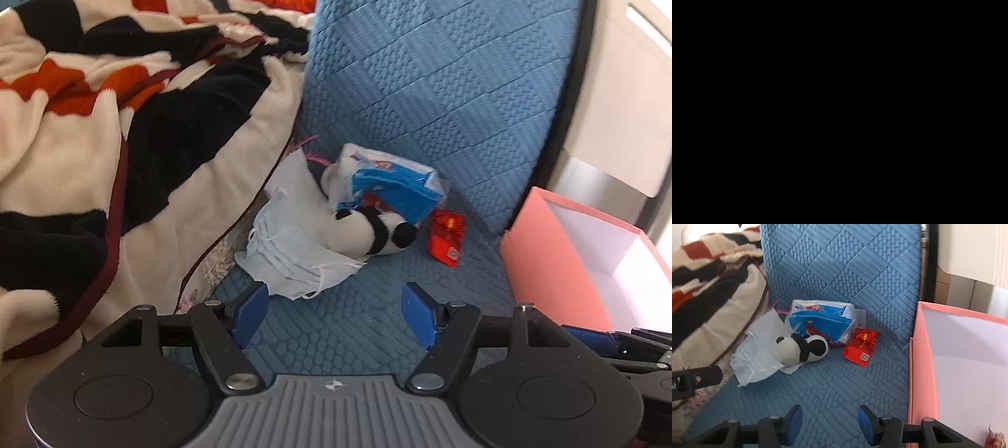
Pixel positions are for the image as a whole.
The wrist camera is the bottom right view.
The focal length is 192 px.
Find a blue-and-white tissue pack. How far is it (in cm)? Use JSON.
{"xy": [822, 322], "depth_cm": 39.5}
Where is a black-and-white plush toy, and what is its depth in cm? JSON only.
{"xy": [801, 351], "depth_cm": 36.9}
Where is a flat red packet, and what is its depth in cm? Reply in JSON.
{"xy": [861, 351], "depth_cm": 38.9}
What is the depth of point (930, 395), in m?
0.175
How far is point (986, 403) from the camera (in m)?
0.265
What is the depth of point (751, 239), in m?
0.615
